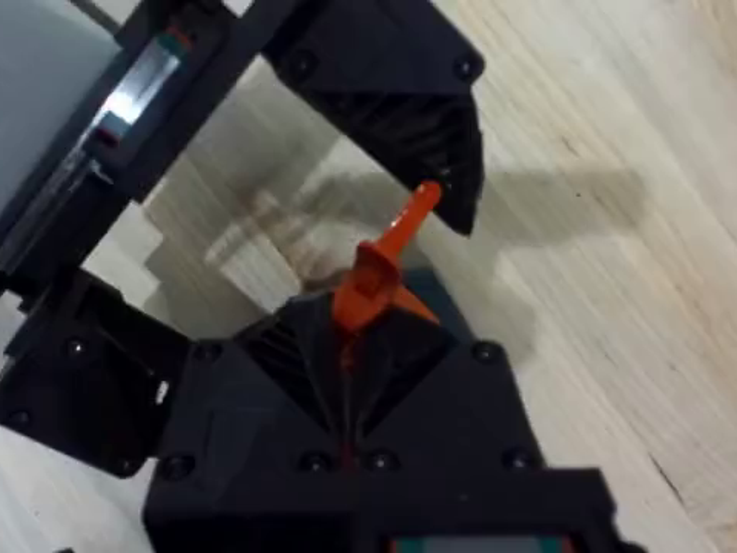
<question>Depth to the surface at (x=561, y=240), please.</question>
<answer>approximately 28.0cm</answer>
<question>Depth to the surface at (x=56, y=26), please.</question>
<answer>approximately 10.3cm</answer>
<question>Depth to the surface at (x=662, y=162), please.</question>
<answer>approximately 27.5cm</answer>
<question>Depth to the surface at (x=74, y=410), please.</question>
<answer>approximately 16.8cm</answer>
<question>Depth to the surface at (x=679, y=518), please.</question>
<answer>approximately 29.2cm</answer>
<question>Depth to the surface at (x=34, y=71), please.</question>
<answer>approximately 10.6cm</answer>
